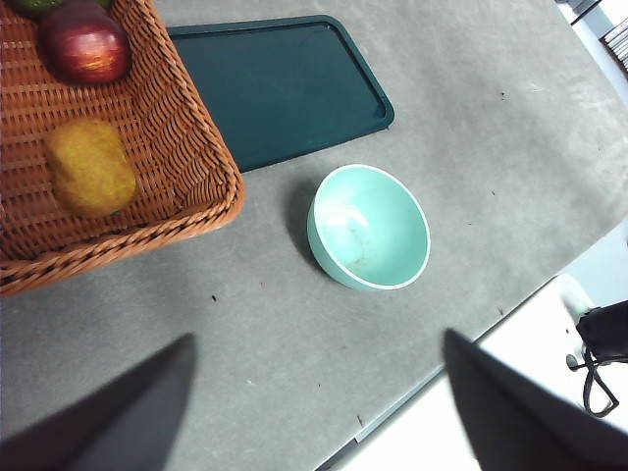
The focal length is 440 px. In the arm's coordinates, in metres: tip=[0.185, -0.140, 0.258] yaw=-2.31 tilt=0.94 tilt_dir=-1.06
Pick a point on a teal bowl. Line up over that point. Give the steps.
Teal bowl: at (367, 225)
Going straight down, the gripper lands at: (188, 435)
Gap right in the image ≈ 0.150 m
Gap up in the image ≈ 0.203 m
Image right, in the arm's axes = (cos(yaw), sin(yaw)) = (cos(-2.31), sin(-2.31)) = (-0.674, -0.739)
Image up, in the arm's axes = (-sin(yaw), cos(yaw)) = (0.739, -0.674)
Move = gap right × image right + gap up × image up = 0.150 × (-0.674, -0.739) + 0.203 × (0.739, -0.674) = (0.049, -0.248) m
Goal = tip + move = (0.185, -0.140) + (0.049, -0.248) = (0.234, -0.388) m
Distance to move = √(0.049² + (-0.248)²) = 0.253 m
Lined up to begin with (within 0.02 m)? 0.253 ≥ 0.02, so no
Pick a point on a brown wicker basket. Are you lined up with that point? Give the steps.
Brown wicker basket: at (190, 185)
Going straight down, the gripper lands at: (188, 435)
Gap right in the image ≈ -0.031 m
Gap up in the image ≈ 0.181 m
Image right, in the arm's axes = (cos(yaw), sin(yaw)) = (cos(-2.31), sin(-2.31)) = (-0.674, -0.739)
Image up, in the arm's axes = (-sin(yaw), cos(yaw)) = (0.739, -0.674)
Move = gap right × image right + gap up × image up = -0.031 × (-0.674, -0.739) + 0.181 × (0.739, -0.674) = (0.155, -0.099) m
Goal = tip + move = (0.185, -0.140) + (0.155, -0.099) = (0.340, -0.239) m
Distance to move = √(0.155² + (-0.099)²) = 0.184 m
Lined up (within 0.02 m)? 0.184 ≥ 0.02, so no
